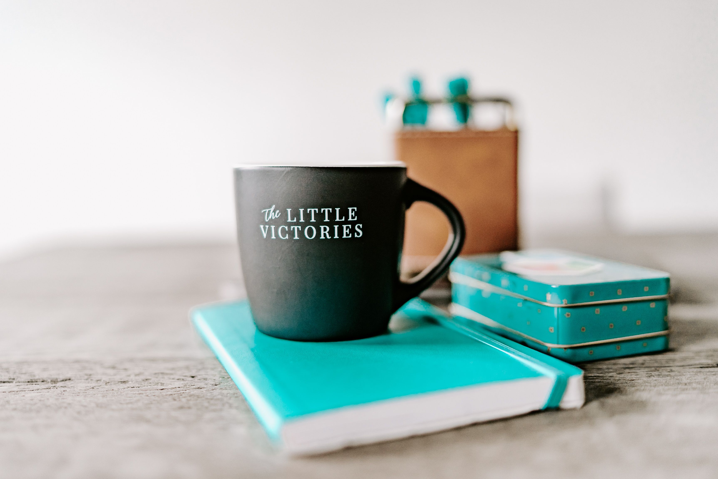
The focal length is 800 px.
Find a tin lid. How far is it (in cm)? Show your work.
Location: (559, 277)
Opposite edges: (451, 268), (669, 286)
Apparent size = sqrt((669 - 451)^2 + (286 - 268)^2) = 219 px
True size ≈ 11.9 cm
Depth = focal length * true size / apparent size = 800 * 11.9 / 219 = 43.5 cm
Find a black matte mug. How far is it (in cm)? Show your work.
Location: (331, 246)
Opposite edges: (240, 255), (462, 238)
Apparent size = sqrt((462 - 240)^2 + (255 - 238)^2) = 223 px
True size ≈ 11.5 cm
Depth = focal length * true size / apparent size = 800 * 11.5 / 223 = 41.3 cm
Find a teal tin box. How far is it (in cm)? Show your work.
Location: (565, 302)
Opposite edges: (453, 284), (666, 319)
Apparent size = sqrt((666 - 453)^2 + (319 - 284)^2) = 216 px
True size ≈ 11.5 cm
Depth = focal length * true size / apparent size = 800 * 11.5 / 216 = 42.6 cm
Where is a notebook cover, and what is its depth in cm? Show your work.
Location: (373, 365)
Opposite edges: (218, 356), (579, 371)
Apparent size = sqrt((579 - 218)^2 + (371 - 356)^2) = 361 px
True size ≈ 16.9 cm
Depth = focal length * true size / apparent size = 800 * 16.9 / 361 = 37.5 cm
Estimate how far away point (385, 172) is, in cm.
41.4
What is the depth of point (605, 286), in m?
0.410
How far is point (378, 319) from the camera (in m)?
0.426
